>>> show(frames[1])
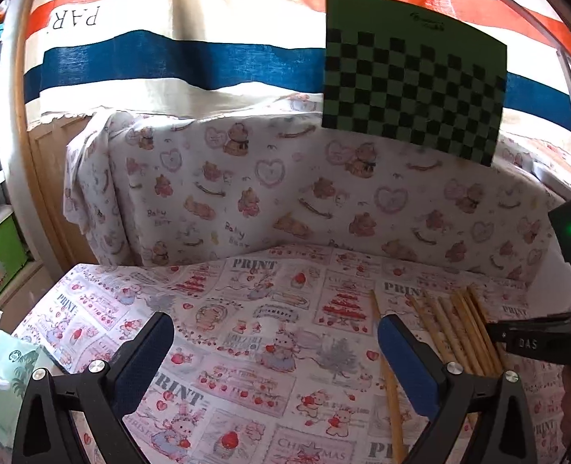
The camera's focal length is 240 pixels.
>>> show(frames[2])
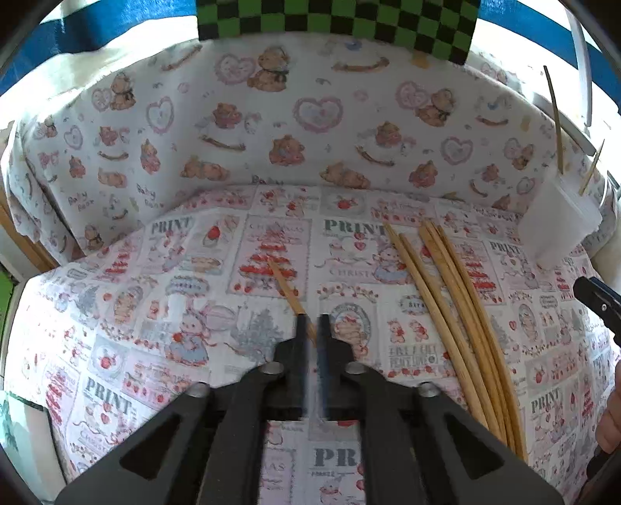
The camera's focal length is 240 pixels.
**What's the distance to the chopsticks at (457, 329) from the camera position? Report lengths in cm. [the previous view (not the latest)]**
18 cm

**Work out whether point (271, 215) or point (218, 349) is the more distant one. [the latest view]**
point (271, 215)

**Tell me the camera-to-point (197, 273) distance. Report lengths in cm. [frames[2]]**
16 cm

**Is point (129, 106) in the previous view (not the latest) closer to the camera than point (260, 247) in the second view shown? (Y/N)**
N

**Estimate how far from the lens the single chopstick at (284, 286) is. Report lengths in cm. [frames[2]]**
16 cm

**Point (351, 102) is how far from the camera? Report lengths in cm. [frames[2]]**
15 cm

